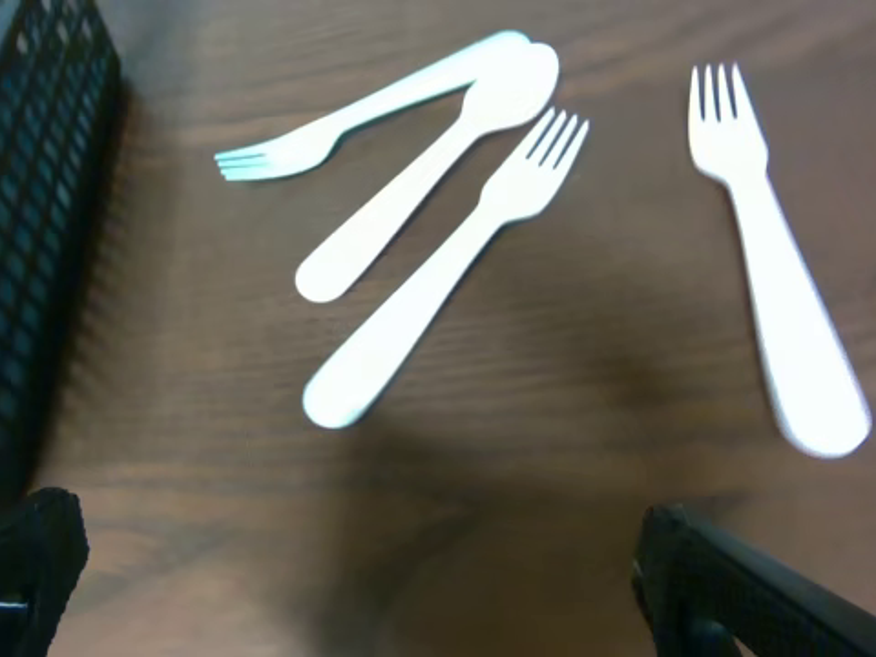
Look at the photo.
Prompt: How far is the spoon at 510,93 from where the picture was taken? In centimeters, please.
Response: 27.2 centimeters

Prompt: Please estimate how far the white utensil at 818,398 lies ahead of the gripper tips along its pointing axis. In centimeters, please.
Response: 8.5 centimeters

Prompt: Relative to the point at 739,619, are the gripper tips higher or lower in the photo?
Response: higher

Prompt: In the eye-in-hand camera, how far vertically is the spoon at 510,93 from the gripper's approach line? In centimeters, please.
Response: 5.5 centimeters up

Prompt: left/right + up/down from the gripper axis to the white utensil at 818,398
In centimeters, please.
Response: 14.3 centimeters right / 2.5 centimeters down

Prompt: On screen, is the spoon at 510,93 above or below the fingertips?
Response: above

